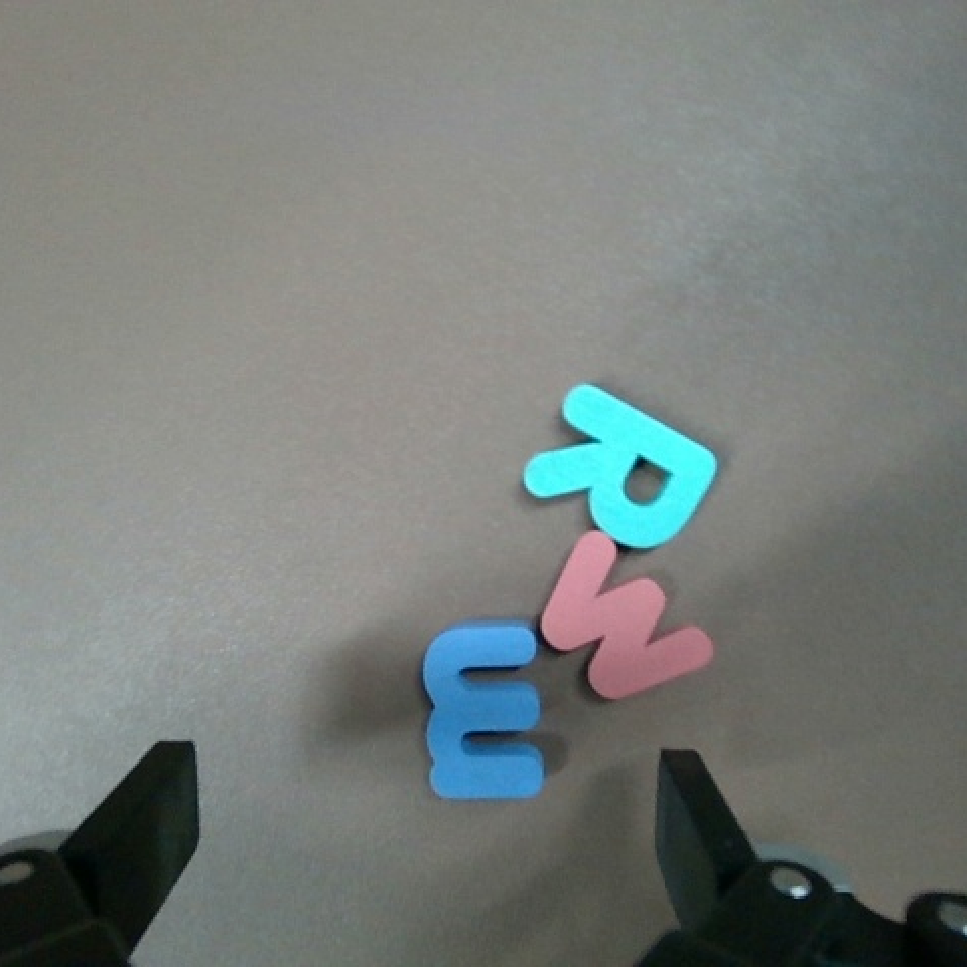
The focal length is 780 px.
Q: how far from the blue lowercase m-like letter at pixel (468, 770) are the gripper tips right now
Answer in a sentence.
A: The gap between the jaw tips and the blue lowercase m-like letter at pixel (468, 770) is about 0.01 m.
